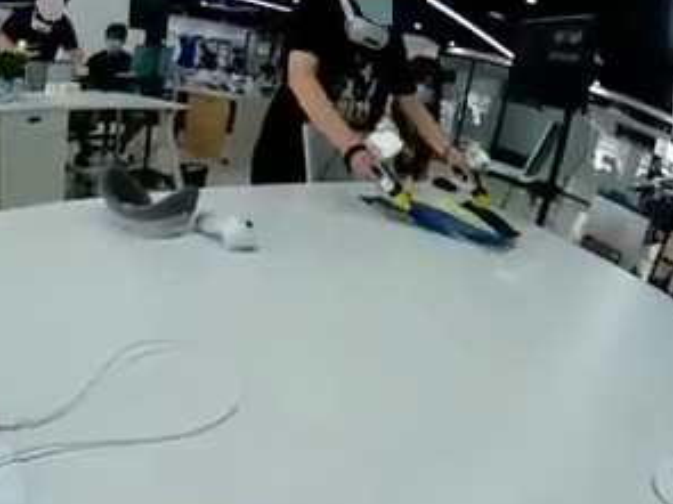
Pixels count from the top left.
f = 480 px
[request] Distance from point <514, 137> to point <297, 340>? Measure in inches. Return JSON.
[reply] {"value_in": 223.7}
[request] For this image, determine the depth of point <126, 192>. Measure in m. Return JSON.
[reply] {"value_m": 0.720}
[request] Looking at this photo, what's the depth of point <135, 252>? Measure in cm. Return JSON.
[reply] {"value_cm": 64.5}
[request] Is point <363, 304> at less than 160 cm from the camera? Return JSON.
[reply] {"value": true}
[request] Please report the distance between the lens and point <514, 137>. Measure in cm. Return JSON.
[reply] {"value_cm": 552.3}
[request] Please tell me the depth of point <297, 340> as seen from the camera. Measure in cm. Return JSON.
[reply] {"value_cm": 52.6}
